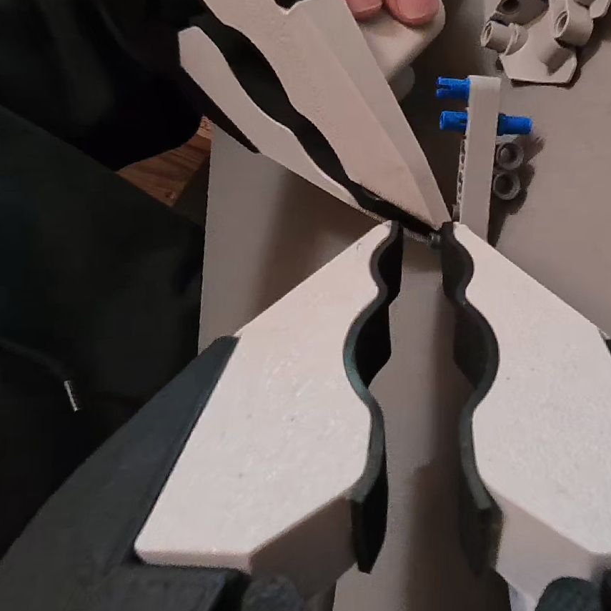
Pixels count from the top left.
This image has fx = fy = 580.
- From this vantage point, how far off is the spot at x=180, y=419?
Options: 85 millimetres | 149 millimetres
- 85 millimetres
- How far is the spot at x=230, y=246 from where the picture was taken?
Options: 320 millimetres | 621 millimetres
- 320 millimetres
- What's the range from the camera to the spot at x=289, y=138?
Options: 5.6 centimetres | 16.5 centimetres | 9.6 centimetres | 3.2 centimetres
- 16.5 centimetres
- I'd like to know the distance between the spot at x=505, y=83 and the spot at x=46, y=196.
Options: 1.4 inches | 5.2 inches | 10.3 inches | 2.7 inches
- 10.3 inches
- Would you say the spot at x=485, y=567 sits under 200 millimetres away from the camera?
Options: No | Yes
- Yes
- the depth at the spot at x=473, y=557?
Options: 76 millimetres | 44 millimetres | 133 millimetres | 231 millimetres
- 76 millimetres
